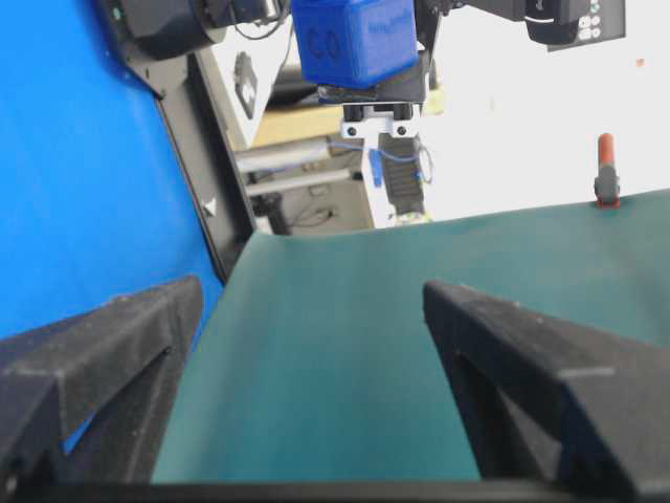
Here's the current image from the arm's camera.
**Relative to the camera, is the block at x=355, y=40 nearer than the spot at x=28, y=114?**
yes

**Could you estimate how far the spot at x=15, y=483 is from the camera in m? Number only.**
0.080

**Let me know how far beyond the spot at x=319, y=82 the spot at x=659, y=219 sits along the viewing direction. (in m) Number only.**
0.533

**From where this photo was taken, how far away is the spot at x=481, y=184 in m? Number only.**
2.572

